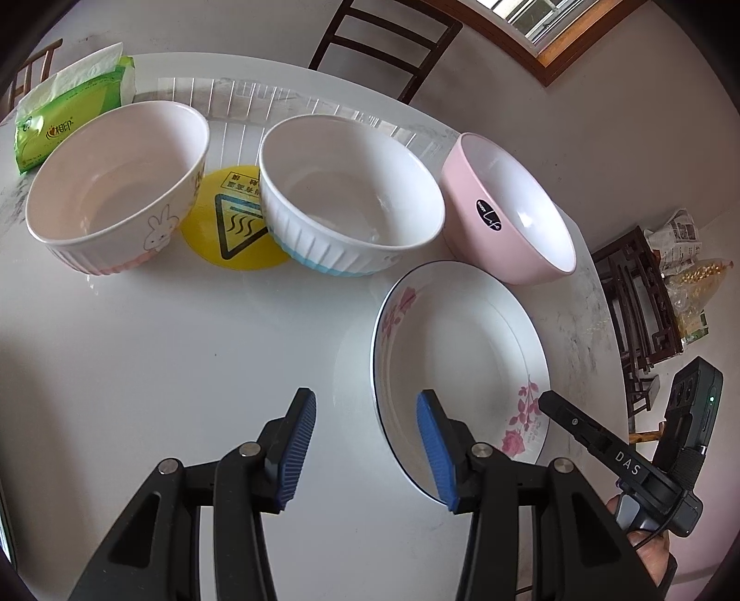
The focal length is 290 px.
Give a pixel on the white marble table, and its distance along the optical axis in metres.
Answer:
[162, 351], 0.122 metres

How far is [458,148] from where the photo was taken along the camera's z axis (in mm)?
172

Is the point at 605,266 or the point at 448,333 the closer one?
the point at 448,333

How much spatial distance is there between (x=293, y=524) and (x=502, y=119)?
50.24 inches

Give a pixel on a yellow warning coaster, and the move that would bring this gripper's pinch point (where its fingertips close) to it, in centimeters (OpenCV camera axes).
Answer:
[231, 222], offset (-8.8, -9.9, 3.5)

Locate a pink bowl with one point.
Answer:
(508,217)

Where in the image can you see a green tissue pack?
(69, 120)

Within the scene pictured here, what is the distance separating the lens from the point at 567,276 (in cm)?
37.7

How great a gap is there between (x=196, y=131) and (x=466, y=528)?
311 millimetres

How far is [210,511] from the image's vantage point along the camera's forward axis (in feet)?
0.35

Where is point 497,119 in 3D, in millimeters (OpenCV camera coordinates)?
(522, -788, 817)

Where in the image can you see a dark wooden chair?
(375, 52)

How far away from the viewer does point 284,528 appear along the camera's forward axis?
116 millimetres

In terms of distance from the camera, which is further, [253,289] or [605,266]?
[605,266]

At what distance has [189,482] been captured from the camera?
0.207ft

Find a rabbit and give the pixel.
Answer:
(115,184)

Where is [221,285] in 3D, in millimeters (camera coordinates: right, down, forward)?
(-83, -20, 150)

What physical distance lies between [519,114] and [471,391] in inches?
46.04

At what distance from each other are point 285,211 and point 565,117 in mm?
1340

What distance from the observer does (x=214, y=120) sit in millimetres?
190

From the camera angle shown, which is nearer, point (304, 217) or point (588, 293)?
point (304, 217)

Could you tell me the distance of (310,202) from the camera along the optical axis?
182 mm

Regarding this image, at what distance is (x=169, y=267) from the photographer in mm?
138
